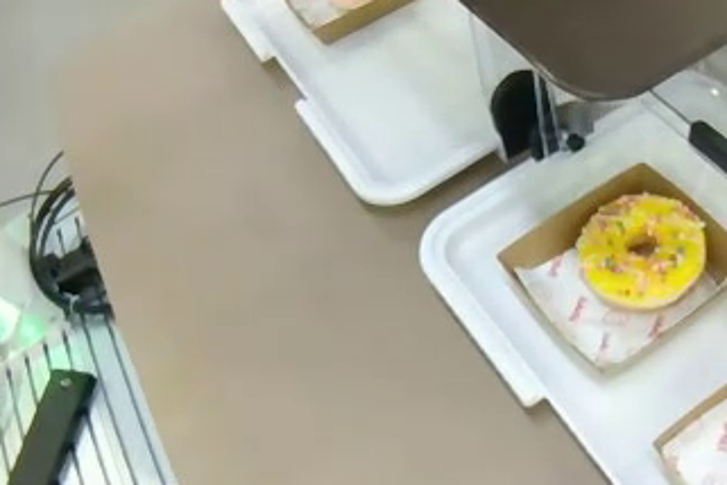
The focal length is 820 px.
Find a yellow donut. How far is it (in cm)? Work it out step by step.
Pixel: (639, 250)
Endpoints: (580, 261), (706, 243)
Span in pixels = √((706 − 580)² + (261 − 243)²) = 127 px
Actual span ≈ 9.2 cm
Distance = focal length × actual span / span in pixels = 820 × 9.2 / 127 = 59.4 cm
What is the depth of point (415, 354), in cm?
62.0
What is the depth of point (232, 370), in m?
0.651
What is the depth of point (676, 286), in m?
0.562
